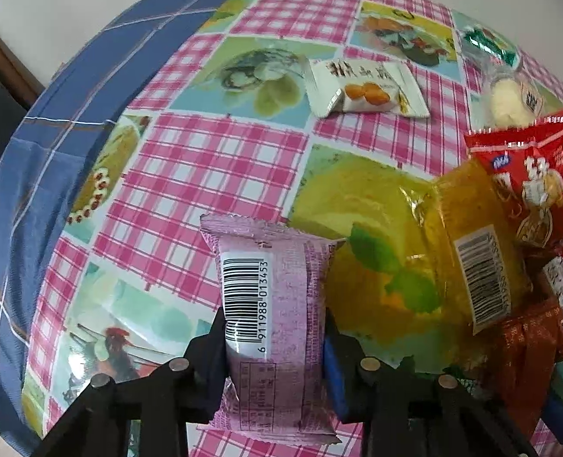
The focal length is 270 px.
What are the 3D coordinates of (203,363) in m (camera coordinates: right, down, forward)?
(-0.025, 0.043, 0.074)

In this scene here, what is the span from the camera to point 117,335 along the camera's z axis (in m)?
0.135

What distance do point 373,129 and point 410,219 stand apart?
0.069 metres

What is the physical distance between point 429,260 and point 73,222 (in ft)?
0.846

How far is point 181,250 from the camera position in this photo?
5.95 inches

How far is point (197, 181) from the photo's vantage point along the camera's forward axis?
0.167 m

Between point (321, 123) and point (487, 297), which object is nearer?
point (487, 297)

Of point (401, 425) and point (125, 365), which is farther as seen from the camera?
point (125, 365)

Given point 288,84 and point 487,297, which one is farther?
point 288,84

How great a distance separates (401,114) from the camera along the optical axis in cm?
17.4

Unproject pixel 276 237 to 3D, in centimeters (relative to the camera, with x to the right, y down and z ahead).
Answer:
(-0.2, 0.3, 10.3)

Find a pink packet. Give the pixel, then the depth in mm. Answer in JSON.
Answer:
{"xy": [272, 317], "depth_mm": 89}

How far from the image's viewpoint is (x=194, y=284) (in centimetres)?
14.3

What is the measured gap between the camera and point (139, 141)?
18.6cm

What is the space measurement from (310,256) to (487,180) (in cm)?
10.4

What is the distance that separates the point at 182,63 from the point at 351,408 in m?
0.293

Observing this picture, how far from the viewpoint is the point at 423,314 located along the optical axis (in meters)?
0.128

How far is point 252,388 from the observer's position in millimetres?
83
